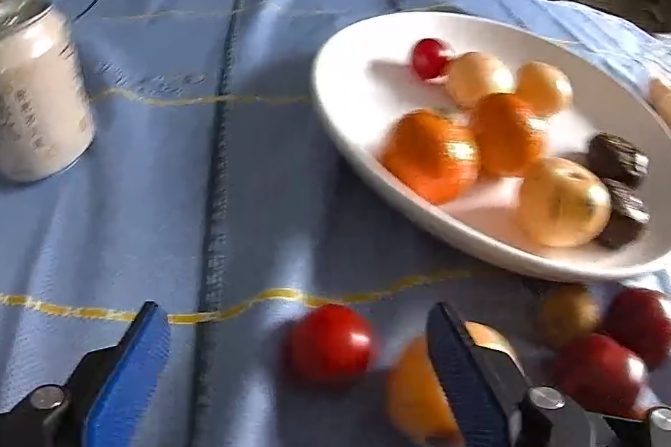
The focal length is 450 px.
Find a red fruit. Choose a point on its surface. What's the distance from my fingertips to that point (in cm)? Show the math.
Where the fingertips would meet: at (297, 308), depth ≈ 13.1 cm
Red fruit: at (331, 341), depth ≈ 14.5 cm
Forward = object depth - fingertip depth = 14.5 - 13.1 = 1.4 cm
Right of the fingertips ≈ 1.1 cm
Down from the fingertips ≈ 1.6 cm
Distance = √(forward² + right² + down²) = √(1.4² + 1.1² + 1.6²) = 2.4 cm
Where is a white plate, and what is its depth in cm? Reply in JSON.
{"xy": [363, 82], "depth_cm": 28.2}
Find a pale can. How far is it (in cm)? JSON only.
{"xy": [20, 59], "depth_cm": 17.3}
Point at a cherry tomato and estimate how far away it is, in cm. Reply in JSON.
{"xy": [602, 375], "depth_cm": 12.5}
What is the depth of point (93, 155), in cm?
24.1
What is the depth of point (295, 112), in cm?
28.1
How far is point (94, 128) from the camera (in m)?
0.258
